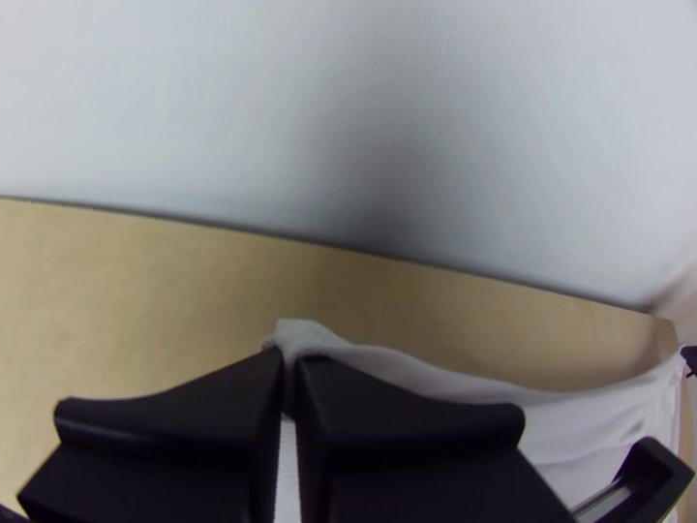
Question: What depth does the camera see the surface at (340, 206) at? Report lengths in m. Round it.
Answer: 0.20 m

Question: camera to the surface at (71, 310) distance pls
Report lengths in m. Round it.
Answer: 0.12 m

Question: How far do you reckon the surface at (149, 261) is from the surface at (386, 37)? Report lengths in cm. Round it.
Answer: 16 cm

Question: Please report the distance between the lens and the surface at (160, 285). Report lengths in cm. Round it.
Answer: 15 cm

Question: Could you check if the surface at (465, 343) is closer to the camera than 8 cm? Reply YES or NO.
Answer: NO

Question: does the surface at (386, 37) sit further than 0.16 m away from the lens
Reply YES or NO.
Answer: NO

